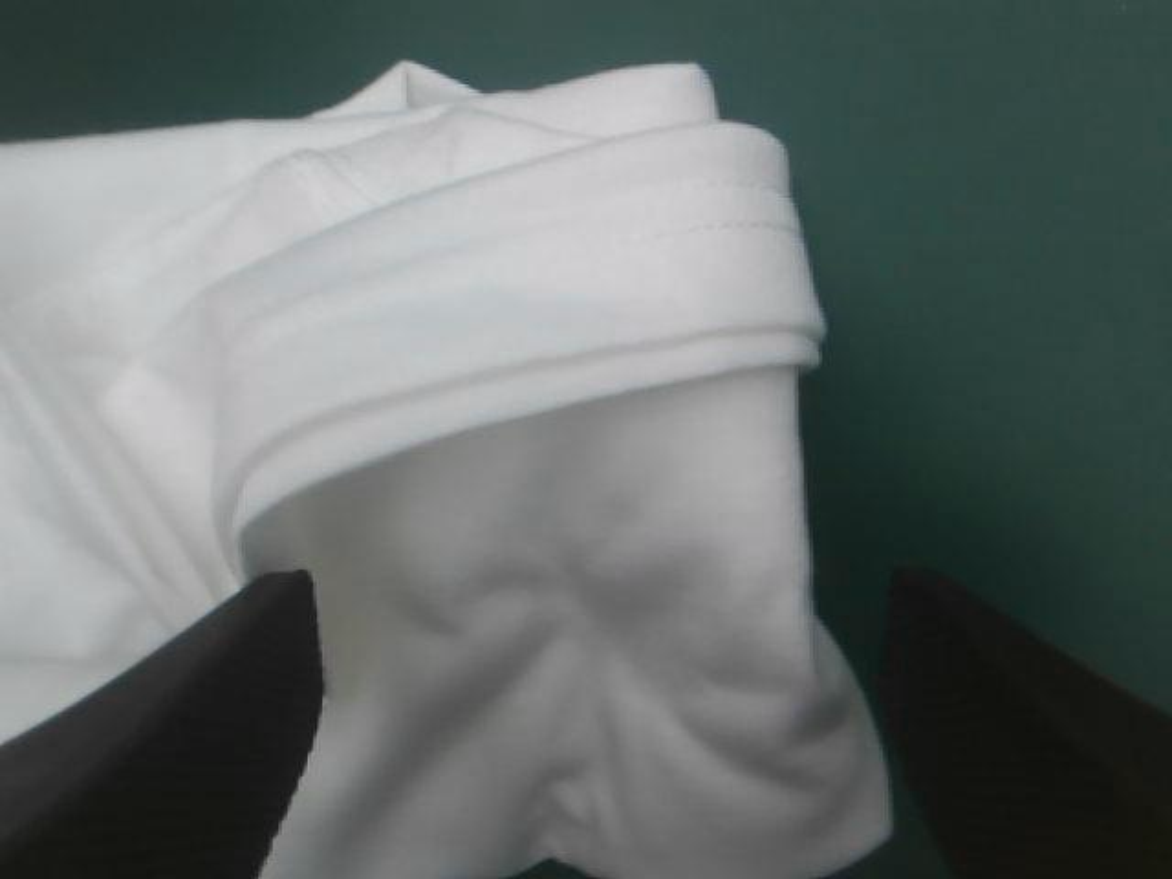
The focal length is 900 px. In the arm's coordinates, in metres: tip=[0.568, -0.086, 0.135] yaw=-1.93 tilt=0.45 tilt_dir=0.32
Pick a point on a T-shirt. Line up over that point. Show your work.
T-shirt: at (533, 385)
Going straight down, the gripper lands at: (630, 599)
Error right in the picture ≈ -0.014 m
Error up in the picture ≈ 0.033 m
Picture right, in the arm's axes = (cos(yaw), sin(yaw)) = (cos(-1.93), sin(-1.93)) = (-0.352, -0.936)
Picture up, in the arm's axes = (-sin(yaw), cos(yaw)) = (0.936, -0.352)
Move = error right × picture right + error up × picture up = -0.014 × (-0.352, -0.936) + 0.033 × (0.936, -0.352) = (0.036, 0.001) m
New position = tip + move = (0.568, -0.086) + (0.036, 0.001) = (0.604, -0.085) m
Length of the move = √(0.036² + 0.001²) = 0.036 m
Lined up already (within 0.02 m)? 0.036 ≥ 0.02, so no
